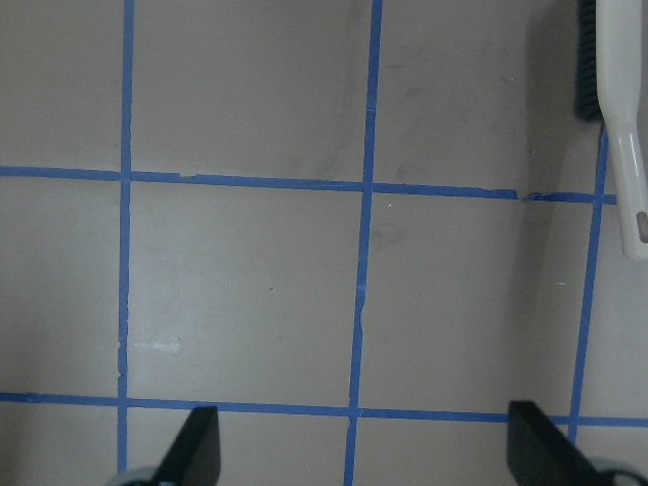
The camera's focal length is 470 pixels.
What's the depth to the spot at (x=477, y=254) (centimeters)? about 49.0cm
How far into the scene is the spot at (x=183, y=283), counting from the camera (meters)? about 0.492m
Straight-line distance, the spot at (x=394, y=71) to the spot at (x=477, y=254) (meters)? about 0.205m
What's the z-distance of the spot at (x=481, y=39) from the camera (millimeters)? about 467mm
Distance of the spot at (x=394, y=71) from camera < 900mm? yes
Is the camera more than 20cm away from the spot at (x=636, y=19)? yes
